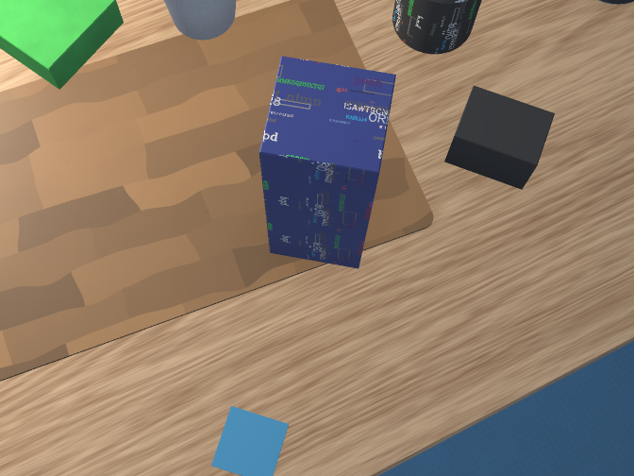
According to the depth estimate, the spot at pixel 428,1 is 65 cm from the camera.
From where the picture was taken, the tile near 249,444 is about 60 cm away.
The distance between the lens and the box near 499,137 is 64 cm.
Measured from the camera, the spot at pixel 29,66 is 70 cm away.
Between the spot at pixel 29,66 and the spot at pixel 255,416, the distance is 36 cm.
